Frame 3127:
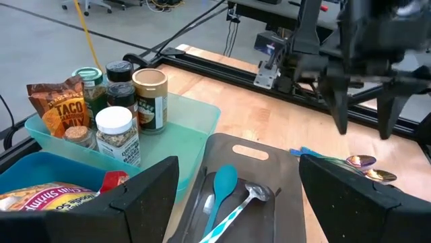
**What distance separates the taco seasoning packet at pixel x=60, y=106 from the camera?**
316 millimetres

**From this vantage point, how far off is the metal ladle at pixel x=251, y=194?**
339 millimetres

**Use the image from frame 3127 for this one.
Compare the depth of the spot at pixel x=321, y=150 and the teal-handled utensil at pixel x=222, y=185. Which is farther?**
the spot at pixel x=321, y=150

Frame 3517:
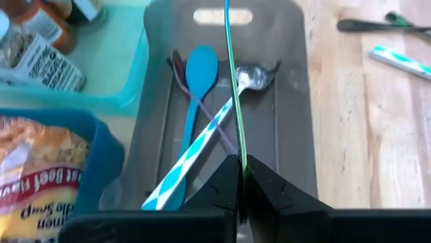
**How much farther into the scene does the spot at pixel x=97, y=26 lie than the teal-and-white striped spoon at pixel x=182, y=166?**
102 millimetres

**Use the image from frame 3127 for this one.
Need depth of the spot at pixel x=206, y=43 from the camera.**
3174 millimetres

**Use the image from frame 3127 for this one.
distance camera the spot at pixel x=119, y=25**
3184 millimetres

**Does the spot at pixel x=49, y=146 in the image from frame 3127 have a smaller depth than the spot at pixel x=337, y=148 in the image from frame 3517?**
no

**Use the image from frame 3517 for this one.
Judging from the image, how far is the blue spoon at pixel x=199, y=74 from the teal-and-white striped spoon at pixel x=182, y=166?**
109 millimetres

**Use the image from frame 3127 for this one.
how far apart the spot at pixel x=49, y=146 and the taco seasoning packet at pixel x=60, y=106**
61 millimetres

